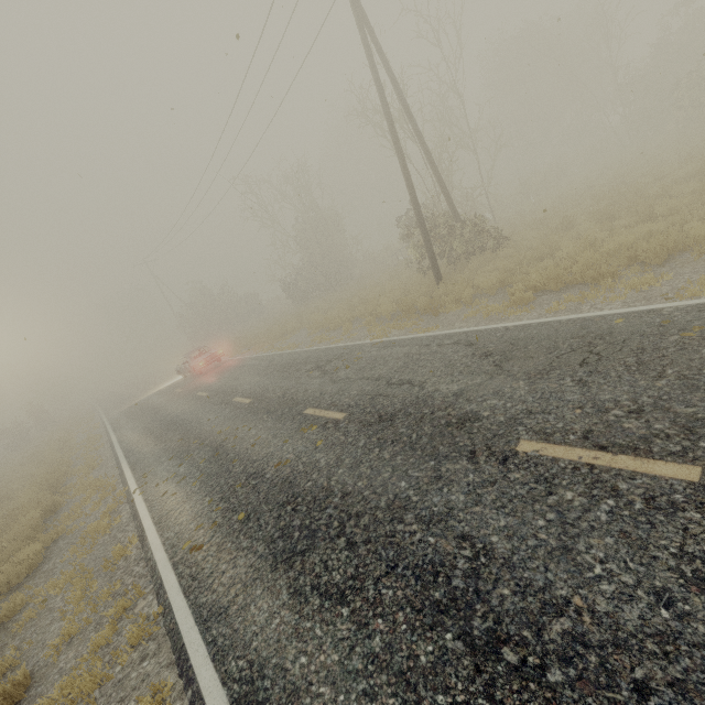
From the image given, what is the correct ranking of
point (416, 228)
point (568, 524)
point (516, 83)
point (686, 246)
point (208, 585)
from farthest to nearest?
point (516, 83)
point (416, 228)
point (686, 246)
point (208, 585)
point (568, 524)

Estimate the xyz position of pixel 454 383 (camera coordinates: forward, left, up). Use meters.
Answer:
(6.02, -1.74, -0.54)

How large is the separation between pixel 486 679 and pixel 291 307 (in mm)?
32852

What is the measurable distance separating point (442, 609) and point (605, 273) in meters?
7.46

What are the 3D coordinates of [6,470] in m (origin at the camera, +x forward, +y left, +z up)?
(21.48, 21.12, -7.22)

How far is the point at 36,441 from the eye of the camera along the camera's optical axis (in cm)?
2991

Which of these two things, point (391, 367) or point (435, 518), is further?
point (391, 367)

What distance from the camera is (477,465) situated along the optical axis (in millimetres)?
4059

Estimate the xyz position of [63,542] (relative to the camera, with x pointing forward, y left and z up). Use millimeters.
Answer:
(8445, 6928, -4553)

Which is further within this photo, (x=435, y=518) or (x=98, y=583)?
(x=98, y=583)

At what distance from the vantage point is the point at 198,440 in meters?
9.84

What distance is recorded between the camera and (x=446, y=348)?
767 centimetres

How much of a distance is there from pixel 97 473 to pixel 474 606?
14.5 m

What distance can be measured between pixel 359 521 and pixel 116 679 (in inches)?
131

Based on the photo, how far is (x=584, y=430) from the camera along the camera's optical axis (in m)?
3.80

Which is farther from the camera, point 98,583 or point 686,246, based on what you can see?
point 686,246

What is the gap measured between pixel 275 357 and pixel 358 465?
36.5 ft

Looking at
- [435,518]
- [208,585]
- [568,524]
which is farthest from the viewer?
[208,585]

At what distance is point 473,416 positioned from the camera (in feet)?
16.1

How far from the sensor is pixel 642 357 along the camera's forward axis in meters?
4.46

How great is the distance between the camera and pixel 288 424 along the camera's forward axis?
25.5ft

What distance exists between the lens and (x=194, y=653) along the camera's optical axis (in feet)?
12.1
